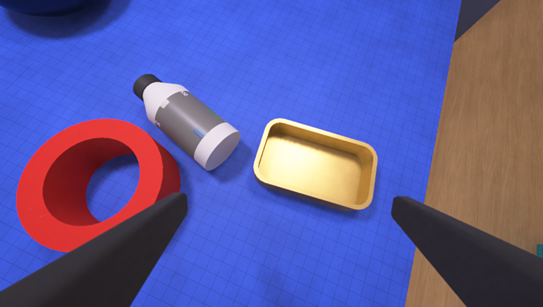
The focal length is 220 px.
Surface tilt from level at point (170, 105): 7°
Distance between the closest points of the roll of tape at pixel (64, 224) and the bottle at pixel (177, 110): 0.011 m
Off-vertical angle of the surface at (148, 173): 90°
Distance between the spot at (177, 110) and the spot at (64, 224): 0.127 m
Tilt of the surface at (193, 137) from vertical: 61°
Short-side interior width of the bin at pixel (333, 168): 0.064 m
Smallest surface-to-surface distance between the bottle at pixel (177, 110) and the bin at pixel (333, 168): 0.024 m
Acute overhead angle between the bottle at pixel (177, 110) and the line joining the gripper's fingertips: 39°
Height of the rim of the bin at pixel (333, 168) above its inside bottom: 0.026 m
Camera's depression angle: 71°
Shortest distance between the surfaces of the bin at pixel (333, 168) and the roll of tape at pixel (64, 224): 0.080 m
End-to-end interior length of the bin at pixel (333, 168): 0.114 m
